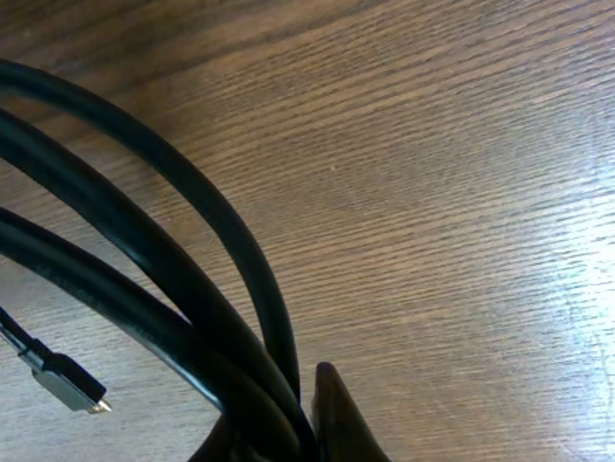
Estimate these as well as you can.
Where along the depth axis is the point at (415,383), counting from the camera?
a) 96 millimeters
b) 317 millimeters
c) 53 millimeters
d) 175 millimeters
d) 175 millimeters
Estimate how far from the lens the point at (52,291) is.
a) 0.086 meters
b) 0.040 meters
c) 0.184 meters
c) 0.184 meters
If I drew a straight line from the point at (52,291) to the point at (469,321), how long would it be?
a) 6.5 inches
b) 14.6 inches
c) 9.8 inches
a) 6.5 inches
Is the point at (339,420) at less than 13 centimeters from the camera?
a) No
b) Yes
b) Yes
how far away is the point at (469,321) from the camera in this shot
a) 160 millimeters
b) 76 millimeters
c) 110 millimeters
a) 160 millimeters
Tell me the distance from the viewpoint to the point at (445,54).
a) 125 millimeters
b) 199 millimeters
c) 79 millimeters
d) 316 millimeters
a) 125 millimeters
